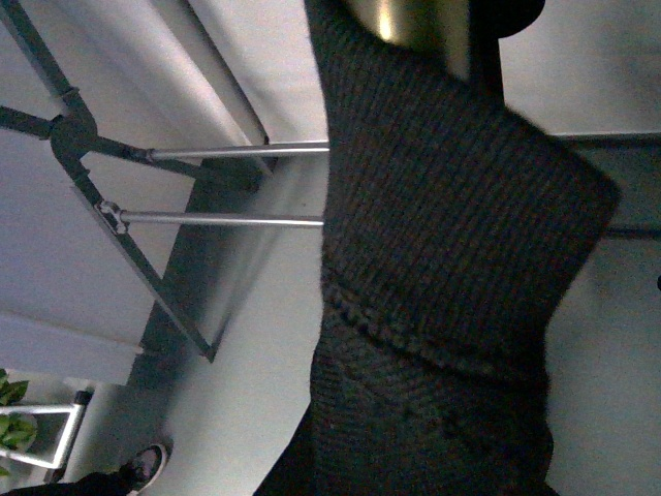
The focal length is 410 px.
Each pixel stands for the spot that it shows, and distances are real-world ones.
As the crow flies, the spot at (61, 147) to the spot at (216, 357) is 0.719 metres.
Of the spot at (70, 177) and the spot at (216, 357), the camera is closer to the spot at (70, 177).
The depth of the spot at (39, 66) is 0.756 metres.
Of the two, the spot at (133, 250) and the spot at (61, 147), the farther is the spot at (133, 250).
The vector from the spot at (45, 123) to the spot at (133, 250) has a length of 0.313 metres.
